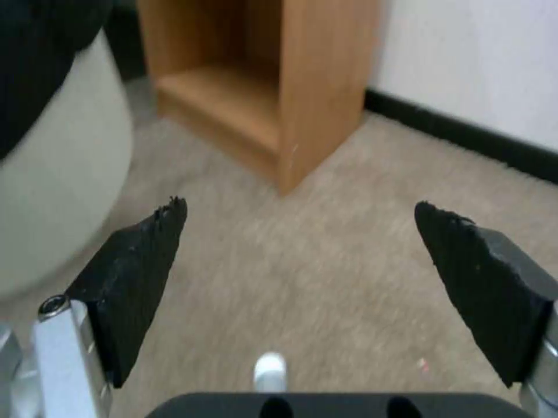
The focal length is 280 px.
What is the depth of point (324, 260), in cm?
40.4
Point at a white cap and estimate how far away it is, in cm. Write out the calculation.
Pixel: (269, 368)
Opposite edges: (253, 372), (286, 372)
Apparent size = 286 − 253 = 33 px
Physical size ≈ 3.4 cm
Depth = focal length × physical size ÷ apparent size = 280 × 3.4 ÷ 33 = 28.8 cm
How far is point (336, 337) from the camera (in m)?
0.330
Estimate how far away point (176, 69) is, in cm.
66.6
